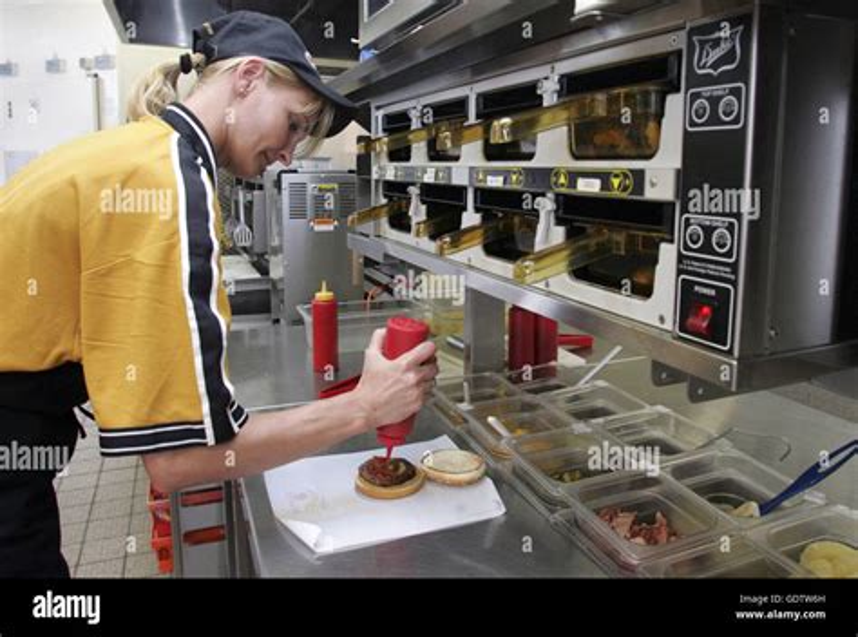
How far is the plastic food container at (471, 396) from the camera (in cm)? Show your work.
Edge pixels: (437, 411), (501, 373)
Physical size ≈ 20.3 cm
Apparent size = sqrt((501 - 437)^2 + (411 - 373)^2) = 74 px
Focal length ≈ 680 px
Depth = focal length * physical size / apparent size = 680 * 20.3 / 74 = 186.5 cm
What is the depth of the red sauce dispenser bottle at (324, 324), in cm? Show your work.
Edge pixels: (324, 281), (324, 377)
Physical size ≈ 30.1 cm
Apparent size = 377 - 281 = 96 px
Depth = focal length * physical size / apparent size = 680 * 30.1 / 96 = 213.2 cm
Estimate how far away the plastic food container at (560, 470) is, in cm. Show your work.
Edge pixels: (513, 471), (611, 471)
Physical size ≈ 21.2 cm
Apparent size = 611 - 513 = 98 px
Depth = focal length * physical size / apparent size = 680 * 21.2 / 98 = 147.1 cm
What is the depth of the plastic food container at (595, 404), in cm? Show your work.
Edge pixels: (543, 399), (648, 406)
Physical size ≈ 27.7 cm
Apparent size = sqrt((648 - 543)^2 + (406 - 399)^2) = 105 px
Depth = focal length * physical size / apparent size = 680 * 27.7 / 105 = 179.4 cm
